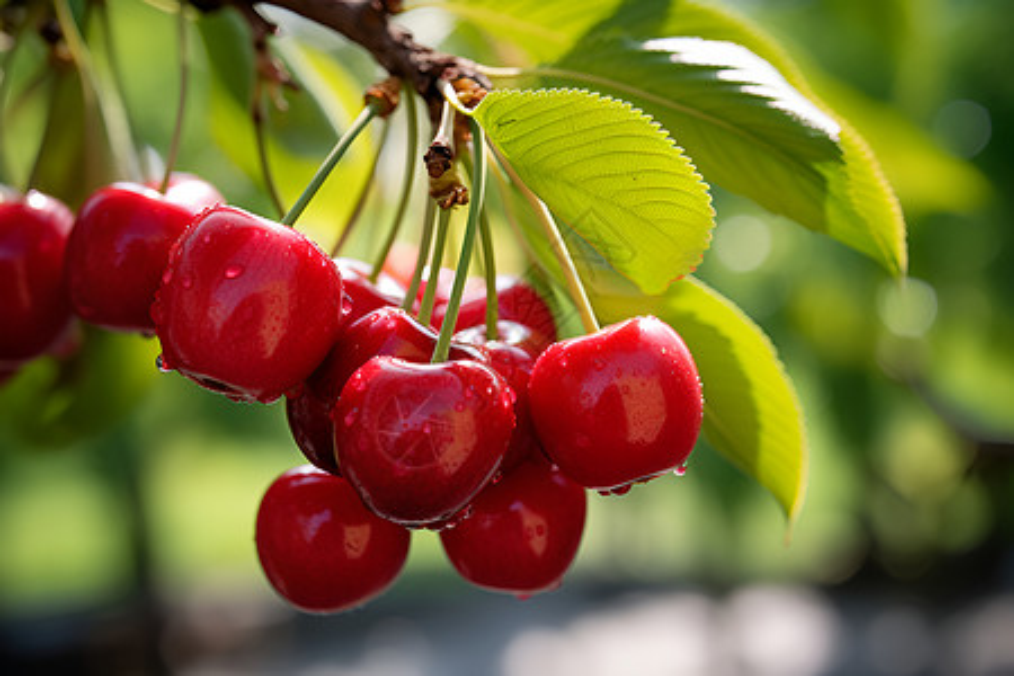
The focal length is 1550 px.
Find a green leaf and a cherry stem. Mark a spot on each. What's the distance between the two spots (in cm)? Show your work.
Green leaf: pixel (751, 131), depth ≈ 24.1 cm
Cherry stem: pixel (465, 244), depth ≈ 22.0 cm
Offset in the image plane ≈ 4.8 cm
Depth offset = 24.1 - 22.0 = 2.1 cm
Straight-line distance = √(offset in the image plane² + depth offset²) = √(4.8² + 2.1²) = 5.2 cm
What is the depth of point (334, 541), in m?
0.241
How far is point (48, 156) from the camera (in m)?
0.309
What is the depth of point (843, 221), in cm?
24.7
